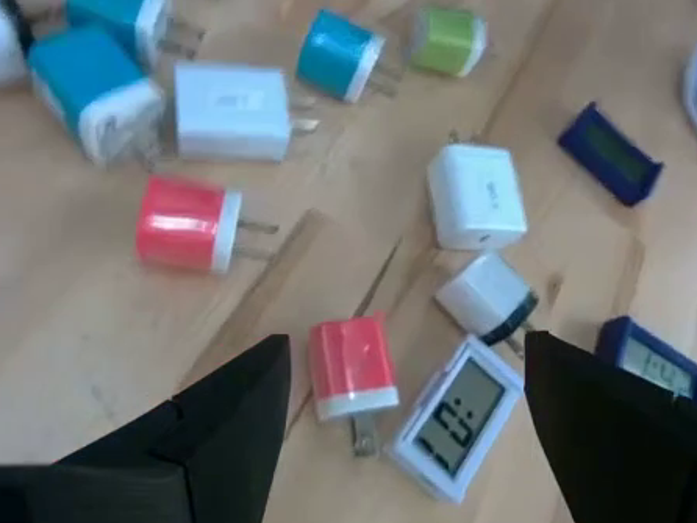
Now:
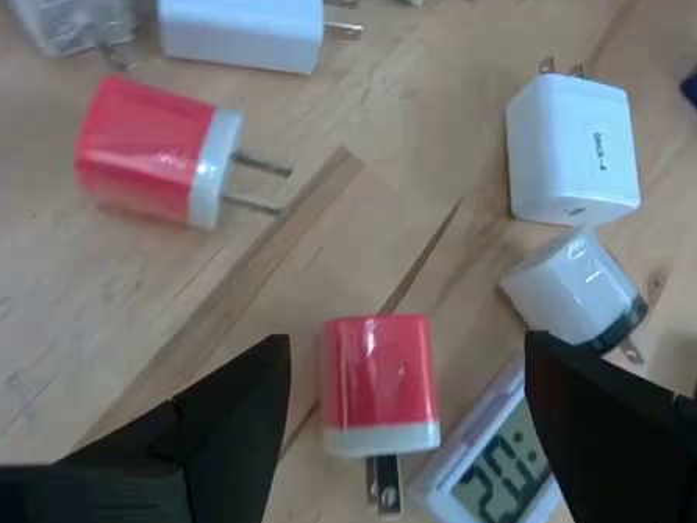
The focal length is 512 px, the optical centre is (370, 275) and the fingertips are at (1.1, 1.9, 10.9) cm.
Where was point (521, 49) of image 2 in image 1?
[432, 125]
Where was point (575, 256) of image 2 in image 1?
[484, 270]
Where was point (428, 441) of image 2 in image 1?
[390, 401]
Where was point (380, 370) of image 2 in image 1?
[352, 355]
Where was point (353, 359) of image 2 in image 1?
[333, 350]
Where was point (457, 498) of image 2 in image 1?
[417, 446]
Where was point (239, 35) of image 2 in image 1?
[232, 140]
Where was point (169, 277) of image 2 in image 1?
[197, 310]
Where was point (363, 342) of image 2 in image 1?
[338, 338]
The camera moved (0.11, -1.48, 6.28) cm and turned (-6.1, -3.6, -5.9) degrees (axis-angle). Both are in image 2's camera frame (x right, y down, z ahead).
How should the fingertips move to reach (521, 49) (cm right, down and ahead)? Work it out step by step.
In image 1: (432, 125)
Lens distortion: small
With the camera's turn undone = (432, 125) rotated by (6.1, 3.6, 5.9) degrees = (487, 71)
Disparity in x = 487 - 521 = -34 px
Pixels from centre = 487 - 370 = 117 px
Depth = (focal length * move right - pixels from centre * move ahead) / disparity = (512 * 0.11 - 117 * 6.28) / (-34) = (56.32 - 734.76) / (-34) = -678.44 / (-34) = 20.0 cm
Right of the camera = (x - centre x) * depth / focal length = (521 - 370) * 20.0 / 512 = 5.9 cm
Down from the camera = (y - centre y) * depth / focal length = (49 - 275) * 20.0 / 512 = -8.8 cm
Offset = (right, down, depth) - fingertips = (5.9, -8.8, 20.0) - (1.1, 1.9, 10.9) = (4.8, -10.7, 9.1) cm
Between the fingers? no
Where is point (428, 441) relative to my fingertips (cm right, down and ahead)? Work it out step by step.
In image 1: (390, 401)
Lens distortion: small
With the camera's turn undone = (390, 401) rotated by (6.1, 3.6, 5.9) degrees = (411, 348)
Disparity in y = 348 - 441 = -93 px
Pixels from centre = 348 - 275 = 73 px
Depth = (focal length * move down - pixels from centre * move ahead) / disparity = (512 * (-1.48) - 73 * 6.28) / (-93) = (-757.76 - 458.44) / (-93) = -1216.2 / (-93) = 13.1 cm
Right of the camera = (x - centre x) * depth / focal length = (428 - 370) * 13.1 / 512 = 1.5 cm
Down from the camera = (y - centre y) * depth / focal length = (441 - 275) * 13.1 / 512 = 4.2 cm
Offset = (right, down, depth) - fingertips = (1.5, 4.2, 13.1) - (1.1, 1.9, 10.9) = (0.4, 2.3, 2.2) cm
Between the fingers? no
